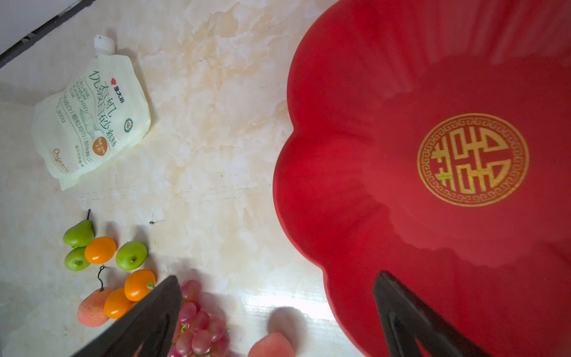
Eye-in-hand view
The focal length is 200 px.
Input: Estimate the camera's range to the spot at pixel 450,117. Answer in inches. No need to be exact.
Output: 6 inches
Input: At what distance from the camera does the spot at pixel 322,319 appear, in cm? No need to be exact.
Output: 18 centimeters
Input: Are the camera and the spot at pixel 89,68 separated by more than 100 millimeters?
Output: yep
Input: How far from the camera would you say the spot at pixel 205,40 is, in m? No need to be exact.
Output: 0.21 meters
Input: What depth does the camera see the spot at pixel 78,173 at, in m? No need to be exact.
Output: 0.29 meters
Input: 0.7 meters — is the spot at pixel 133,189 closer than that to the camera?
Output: yep
